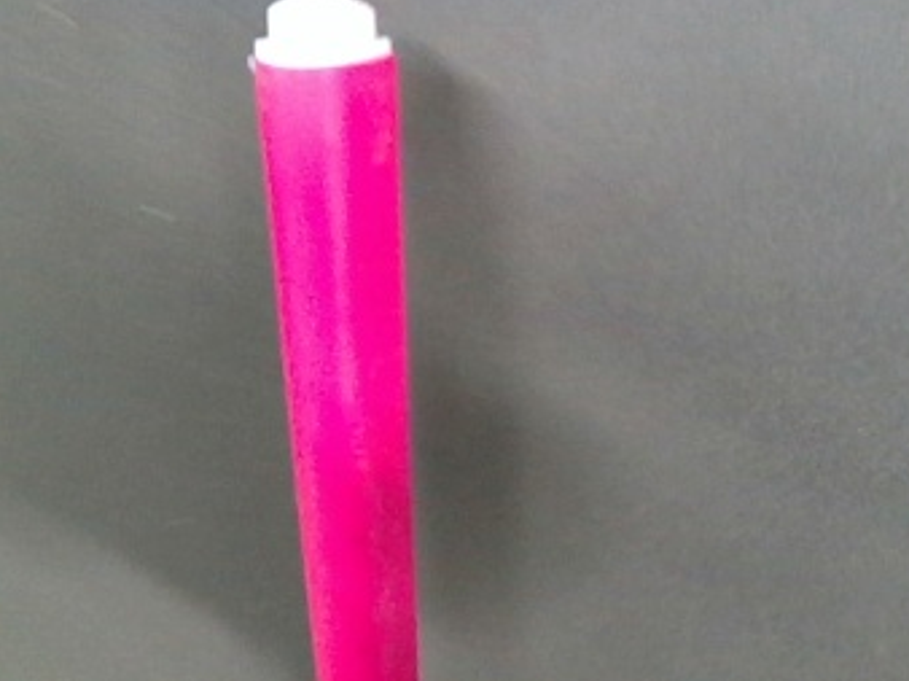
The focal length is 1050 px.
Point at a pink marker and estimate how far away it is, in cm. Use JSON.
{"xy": [342, 394], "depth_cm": 12.5}
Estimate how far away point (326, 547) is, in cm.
13.6
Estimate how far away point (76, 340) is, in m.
0.173
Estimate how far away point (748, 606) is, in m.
0.165
